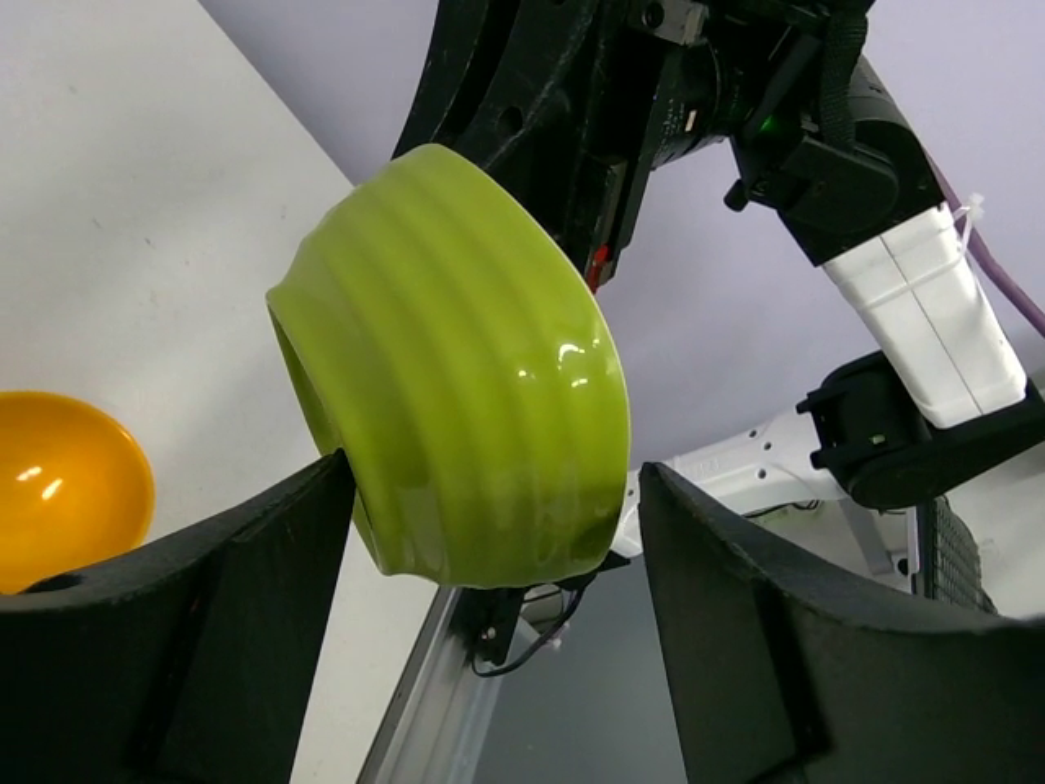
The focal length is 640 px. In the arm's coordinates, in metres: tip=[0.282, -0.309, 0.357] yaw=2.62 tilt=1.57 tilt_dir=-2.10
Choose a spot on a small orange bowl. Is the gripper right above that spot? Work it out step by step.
Small orange bowl: at (77, 494)
Where the gripper would land: (22, 706)
Error right in the picture ≈ -0.028 m (measured in the arm's xy plane; from this camera angle, the point appears right of the landing spot)
Error up in the picture ≈ 0.104 m
Picture right, in the arm's axes = (cos(yaw), sin(yaw)) = (cos(2.62), sin(2.62)) = (-0.867, 0.498)
Picture up, in the arm's axes = (-sin(yaw), cos(yaw)) = (-0.498, -0.867)
Move = error right × picture right + error up × picture up = -0.028 × (-0.867, 0.498) + 0.104 × (-0.498, -0.867) = (-0.028, -0.104) m
New position = tip + move = (0.282, -0.309) + (-0.028, -0.104) = (0.254, -0.413) m
Distance to move = √((-0.028)² + (-0.104)²) = 0.108 m
Lined up (within 0.02 m)? 0.108 ≥ 0.02, so no
